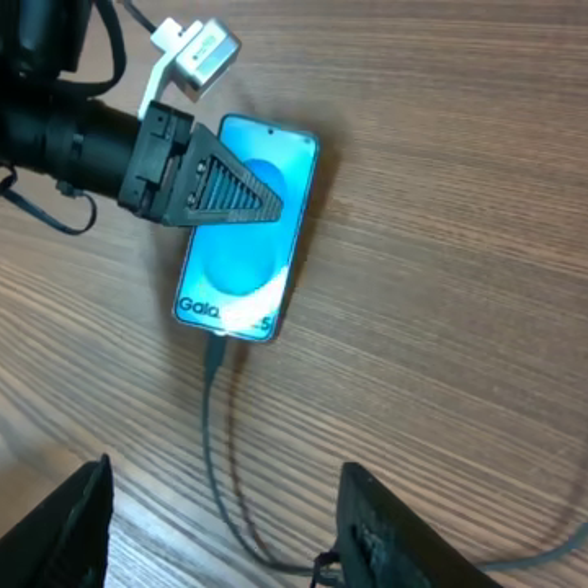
* **gripper approach distance the phone:** 25.1 cm
